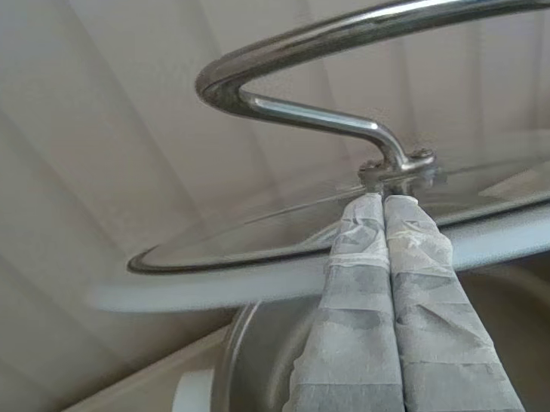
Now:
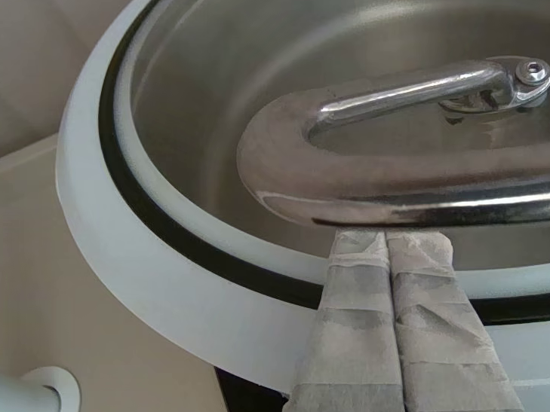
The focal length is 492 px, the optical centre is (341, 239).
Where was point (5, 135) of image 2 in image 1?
[107, 372]
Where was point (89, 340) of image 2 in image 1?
out of view
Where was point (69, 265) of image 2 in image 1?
out of view
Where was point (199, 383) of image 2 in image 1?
out of view
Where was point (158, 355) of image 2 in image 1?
out of view
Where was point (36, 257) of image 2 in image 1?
out of view
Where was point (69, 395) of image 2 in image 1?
out of view
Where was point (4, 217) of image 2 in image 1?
out of view
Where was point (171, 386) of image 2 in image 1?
out of view
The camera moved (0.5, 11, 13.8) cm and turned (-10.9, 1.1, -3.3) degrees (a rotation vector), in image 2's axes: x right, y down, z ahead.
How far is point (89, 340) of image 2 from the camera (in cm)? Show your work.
Match in image 1: out of view, so can't triangulate
Depth ≈ 31.3 cm
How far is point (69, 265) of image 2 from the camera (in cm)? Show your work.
Match in image 1: out of view, so can't triangulate
Depth ≈ 34.8 cm
